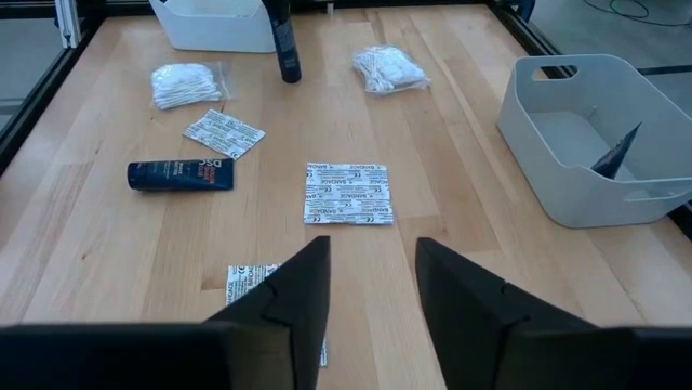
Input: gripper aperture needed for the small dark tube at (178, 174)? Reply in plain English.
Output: Side to side, the width of the small dark tube at (178, 174) is about 1.2 in.
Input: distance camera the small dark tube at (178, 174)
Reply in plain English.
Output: Measured from the camera, the small dark tube at (178, 174) is 14.4 in away.
